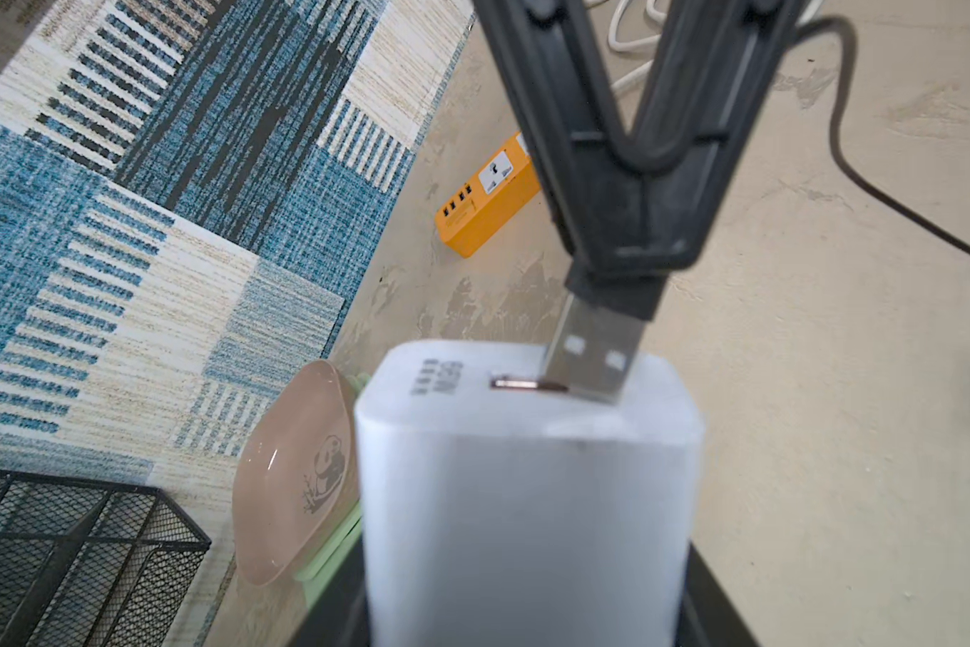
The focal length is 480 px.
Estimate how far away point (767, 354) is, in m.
0.270
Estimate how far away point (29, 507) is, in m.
0.406
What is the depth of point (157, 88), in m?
0.461
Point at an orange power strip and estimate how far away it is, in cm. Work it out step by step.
Location: (498, 190)
Edge pixels: (472, 177), (511, 216)
Size in the image = √((511 - 472)² + (216 - 177)²) = 55 px
Actual size ≈ 5.2 cm
Distance = focal length · actual size / size in the image = 480 · 5.2 / 55 = 45.4 cm
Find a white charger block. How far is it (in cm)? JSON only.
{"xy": [578, 565], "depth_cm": 5.9}
